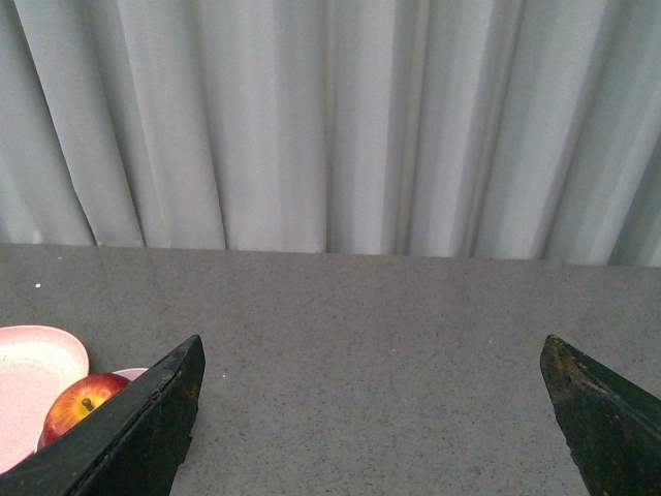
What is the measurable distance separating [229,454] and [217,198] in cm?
40.7

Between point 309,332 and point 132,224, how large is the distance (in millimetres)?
377

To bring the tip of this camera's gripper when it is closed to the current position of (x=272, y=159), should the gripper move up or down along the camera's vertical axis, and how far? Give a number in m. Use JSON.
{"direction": "up", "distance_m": 0.163}

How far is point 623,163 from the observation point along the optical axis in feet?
1.994

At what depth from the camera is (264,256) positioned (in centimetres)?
68.6

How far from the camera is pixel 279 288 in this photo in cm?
60.9

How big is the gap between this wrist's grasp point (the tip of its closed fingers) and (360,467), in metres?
0.321

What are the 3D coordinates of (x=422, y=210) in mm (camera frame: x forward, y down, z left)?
(701, -73, -156)

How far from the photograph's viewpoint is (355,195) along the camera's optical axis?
0.667 meters

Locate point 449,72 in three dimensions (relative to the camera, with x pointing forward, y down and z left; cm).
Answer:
(57.6, -25.4, -16.7)

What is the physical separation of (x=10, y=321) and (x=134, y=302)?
6.06 inches

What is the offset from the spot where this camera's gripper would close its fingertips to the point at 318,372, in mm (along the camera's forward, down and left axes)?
(367, 113, 22)

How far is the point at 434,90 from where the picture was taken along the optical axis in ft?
1.976

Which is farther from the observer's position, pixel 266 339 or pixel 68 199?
pixel 68 199

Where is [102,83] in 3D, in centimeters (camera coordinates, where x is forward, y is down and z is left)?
(58.3, -24.3, 32.6)

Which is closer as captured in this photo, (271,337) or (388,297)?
(271,337)

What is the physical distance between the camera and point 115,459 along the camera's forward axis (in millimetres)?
66

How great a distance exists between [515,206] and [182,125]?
536 mm

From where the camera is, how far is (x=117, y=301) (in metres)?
0.579

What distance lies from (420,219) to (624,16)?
387 millimetres

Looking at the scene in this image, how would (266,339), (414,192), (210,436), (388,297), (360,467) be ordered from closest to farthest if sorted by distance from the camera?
(360,467) → (210,436) → (266,339) → (388,297) → (414,192)

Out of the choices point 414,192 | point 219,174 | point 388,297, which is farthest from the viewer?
point 414,192

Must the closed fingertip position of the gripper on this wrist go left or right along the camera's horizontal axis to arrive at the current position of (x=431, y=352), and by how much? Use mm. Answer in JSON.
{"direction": "right", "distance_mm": 113}

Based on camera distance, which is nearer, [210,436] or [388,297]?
[210,436]

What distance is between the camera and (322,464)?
372 mm

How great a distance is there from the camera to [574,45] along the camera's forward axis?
0.535 m

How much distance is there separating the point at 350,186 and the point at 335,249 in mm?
127
